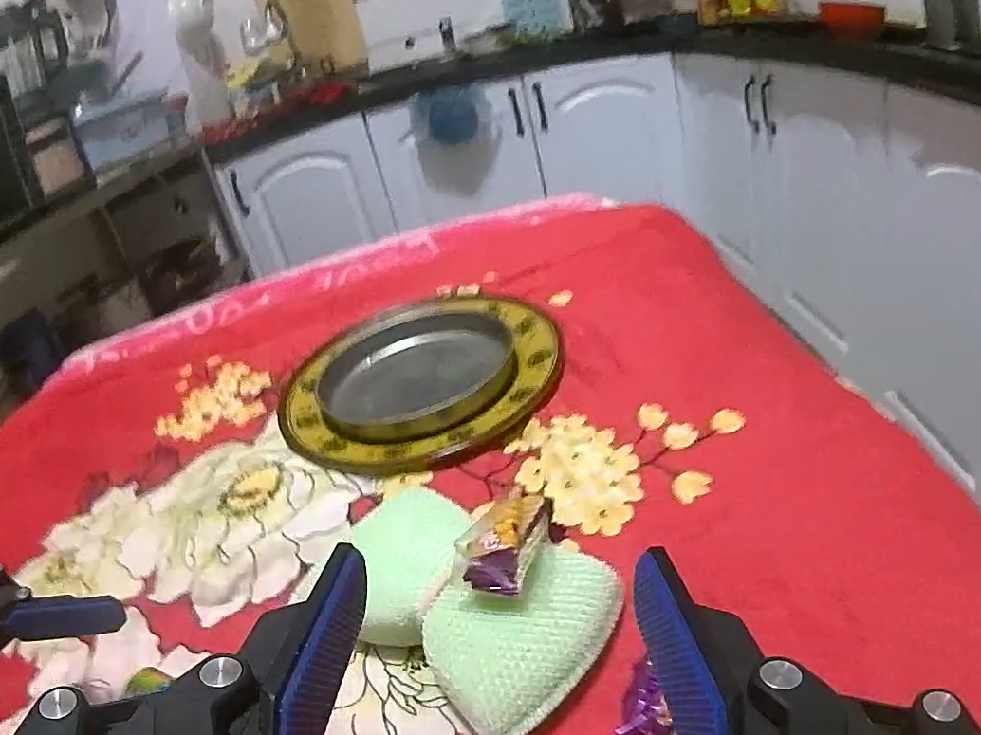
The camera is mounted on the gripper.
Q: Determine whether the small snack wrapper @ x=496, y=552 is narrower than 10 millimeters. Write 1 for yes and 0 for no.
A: 0
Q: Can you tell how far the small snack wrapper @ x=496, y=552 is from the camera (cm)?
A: Approx. 20.9 centimeters.
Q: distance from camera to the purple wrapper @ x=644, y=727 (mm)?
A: Approx. 176 millimeters.
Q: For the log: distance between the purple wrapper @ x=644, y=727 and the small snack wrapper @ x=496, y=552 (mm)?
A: Approx. 84 millimeters.
